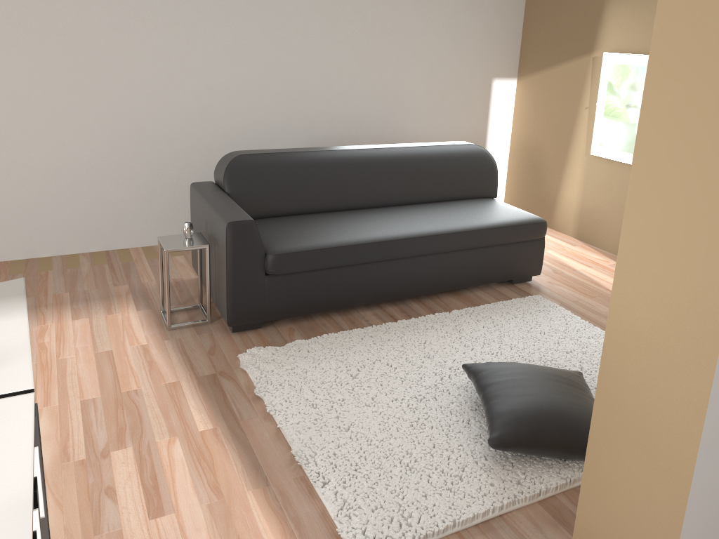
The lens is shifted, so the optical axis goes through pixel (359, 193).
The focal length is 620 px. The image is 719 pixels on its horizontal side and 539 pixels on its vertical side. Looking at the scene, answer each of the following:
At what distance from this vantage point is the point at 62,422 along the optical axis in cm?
257

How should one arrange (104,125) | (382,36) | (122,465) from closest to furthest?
(122,465)
(104,125)
(382,36)

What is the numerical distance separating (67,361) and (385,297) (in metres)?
1.74

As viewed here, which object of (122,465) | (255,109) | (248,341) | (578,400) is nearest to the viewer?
(122,465)

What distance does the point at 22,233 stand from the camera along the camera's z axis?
4.24 meters

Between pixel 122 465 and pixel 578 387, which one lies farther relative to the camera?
pixel 578 387

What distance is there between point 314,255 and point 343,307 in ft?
1.37

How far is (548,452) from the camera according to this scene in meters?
2.36

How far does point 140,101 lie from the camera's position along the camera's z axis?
14.3ft

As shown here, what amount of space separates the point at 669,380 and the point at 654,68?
62 centimetres

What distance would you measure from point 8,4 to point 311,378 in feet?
9.90

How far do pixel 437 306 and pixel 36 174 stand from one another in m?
2.82

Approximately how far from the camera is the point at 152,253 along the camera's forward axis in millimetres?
4511

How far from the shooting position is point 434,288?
3883mm

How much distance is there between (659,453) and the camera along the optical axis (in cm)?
127

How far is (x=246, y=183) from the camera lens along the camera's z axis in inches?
151

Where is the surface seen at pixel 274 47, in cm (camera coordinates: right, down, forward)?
(-65, -111, 470)

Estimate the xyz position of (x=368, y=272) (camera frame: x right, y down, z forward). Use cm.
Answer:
(6, 47, 363)

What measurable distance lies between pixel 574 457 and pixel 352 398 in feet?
3.09

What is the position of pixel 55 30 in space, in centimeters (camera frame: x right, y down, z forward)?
(-198, -106, 403)

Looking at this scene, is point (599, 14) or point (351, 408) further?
point (599, 14)

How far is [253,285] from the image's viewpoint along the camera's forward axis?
10.9 feet

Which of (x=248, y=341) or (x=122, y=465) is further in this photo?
(x=248, y=341)
